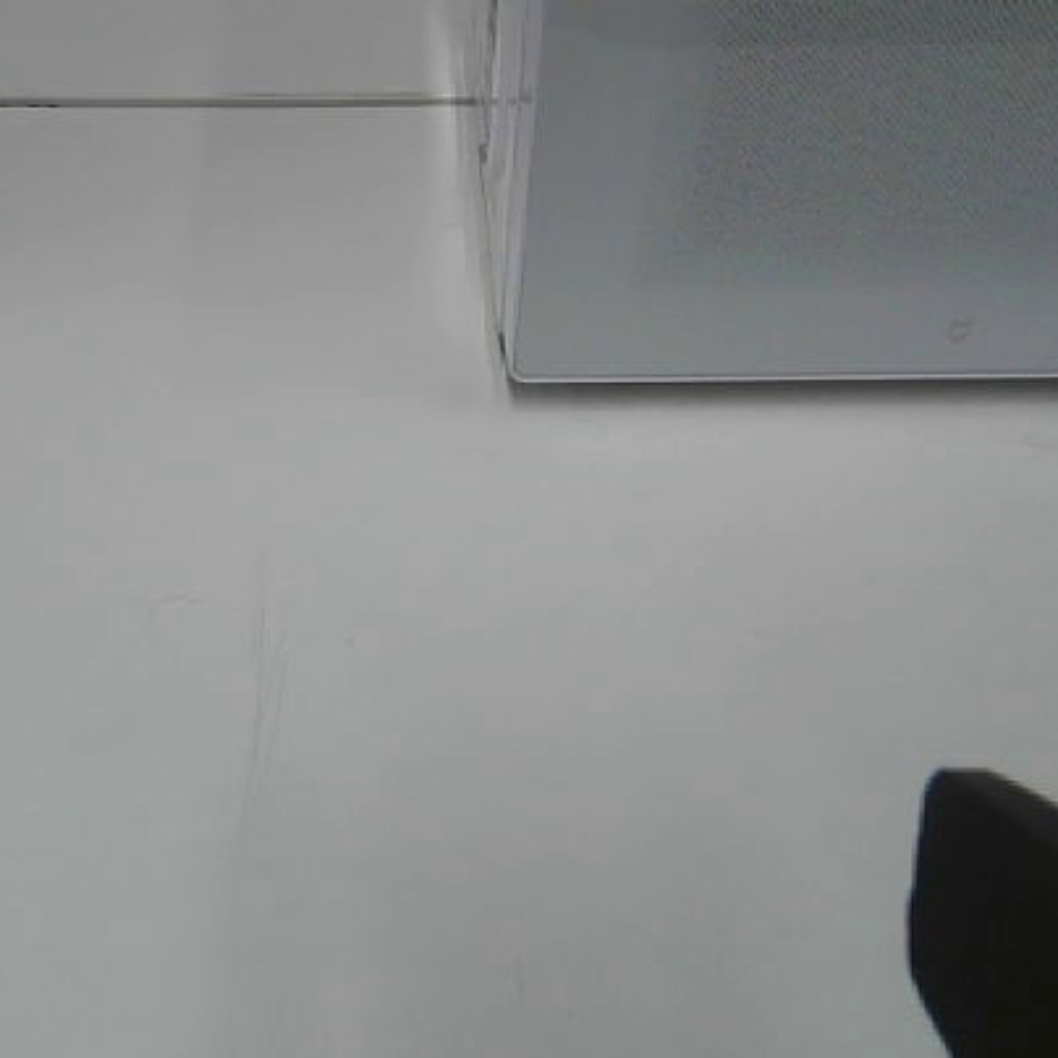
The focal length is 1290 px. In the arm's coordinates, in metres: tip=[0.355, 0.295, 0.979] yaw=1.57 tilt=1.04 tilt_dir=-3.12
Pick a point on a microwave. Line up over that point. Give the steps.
Microwave: at (742, 189)
Going straight down, the gripper lands: below the image
Error right in the image ≈ 0.123 m
Error up in the image ≈ 0.345 m
Image right, in the arm's axes = (cos(yaw), sin(yaw)) = (cos(1.57), sin(1.57)) = (0.001, 1.000)
Image up, in the arm's axes = (-sin(yaw), cos(yaw)) = (-1.000, 0.001)
Move = error right * image right + error up * image up = 0.123 * (0.001, 1.000) + 0.345 * (-1.000, 0.001) = (-0.345, 0.123) m
Target = tip + move = (0.355, 0.295) + (-0.345, 0.123) = (0.010, 0.418) m
Distance to move = sqrt((-0.345)^2 + 0.123^2) = 0.366 m
Lined up already (within 0.02 m)? 0.366 >= 0.02, so no
